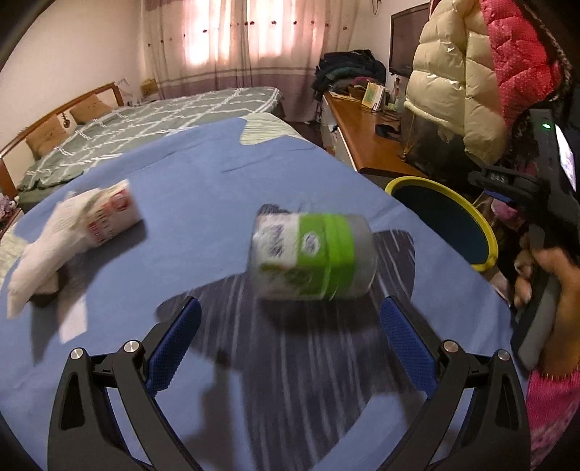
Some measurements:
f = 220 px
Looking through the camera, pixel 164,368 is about 2.5 in away.
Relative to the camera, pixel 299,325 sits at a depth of 5.3 in.
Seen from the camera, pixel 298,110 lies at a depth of 100.5 in.
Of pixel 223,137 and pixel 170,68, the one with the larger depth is pixel 170,68.
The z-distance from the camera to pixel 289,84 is 92.2 in.
